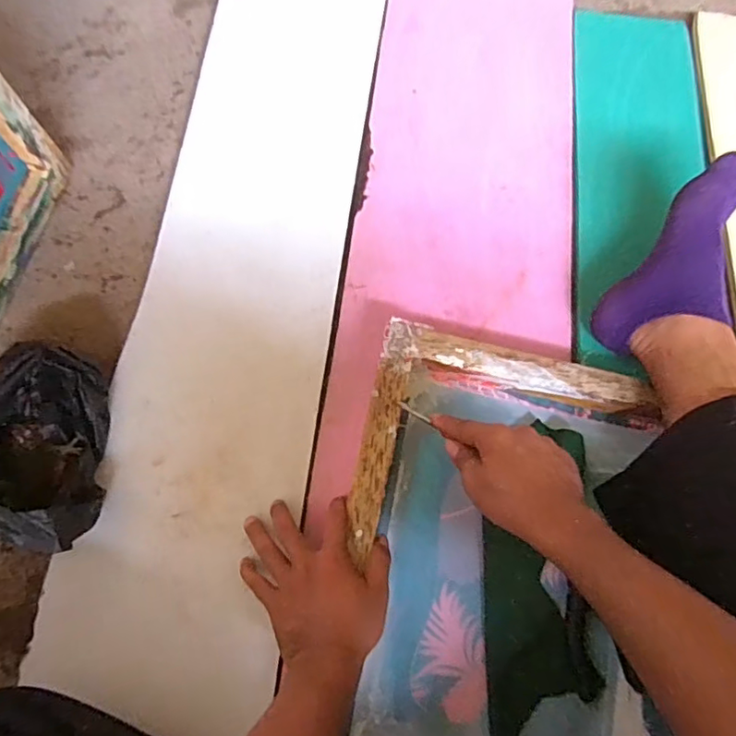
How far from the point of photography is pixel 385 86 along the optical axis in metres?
0.768

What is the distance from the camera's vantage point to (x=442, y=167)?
739 millimetres

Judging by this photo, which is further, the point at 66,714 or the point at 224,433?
the point at 224,433

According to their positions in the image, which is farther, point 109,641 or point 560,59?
point 560,59

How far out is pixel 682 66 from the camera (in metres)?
0.796

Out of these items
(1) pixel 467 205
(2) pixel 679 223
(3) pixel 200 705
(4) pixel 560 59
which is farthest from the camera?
(4) pixel 560 59

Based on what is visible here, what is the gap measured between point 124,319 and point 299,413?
0.244 meters

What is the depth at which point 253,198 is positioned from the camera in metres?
0.719

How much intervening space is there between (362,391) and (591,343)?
26.3 centimetres

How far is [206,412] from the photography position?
25.10 inches

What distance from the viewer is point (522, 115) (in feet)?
2.515

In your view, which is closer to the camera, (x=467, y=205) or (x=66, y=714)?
(x=66, y=714)

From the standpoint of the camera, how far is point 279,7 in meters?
0.801

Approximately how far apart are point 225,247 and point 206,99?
0.731 feet

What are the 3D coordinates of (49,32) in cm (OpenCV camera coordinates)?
(-45.7, -48.0, 79.9)

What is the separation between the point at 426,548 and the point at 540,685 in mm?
158

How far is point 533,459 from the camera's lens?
0.490 metres

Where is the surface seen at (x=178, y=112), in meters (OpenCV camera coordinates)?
(-0.257, -0.347, 0.763)

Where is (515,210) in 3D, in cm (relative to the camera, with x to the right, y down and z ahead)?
(18.3, -19.6, 71.7)

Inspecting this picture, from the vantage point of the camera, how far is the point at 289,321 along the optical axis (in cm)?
66.9

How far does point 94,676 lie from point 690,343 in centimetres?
65.5

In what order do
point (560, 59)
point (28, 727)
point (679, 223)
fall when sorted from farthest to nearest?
point (560, 59) > point (679, 223) > point (28, 727)

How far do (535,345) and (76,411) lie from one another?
19.93 inches
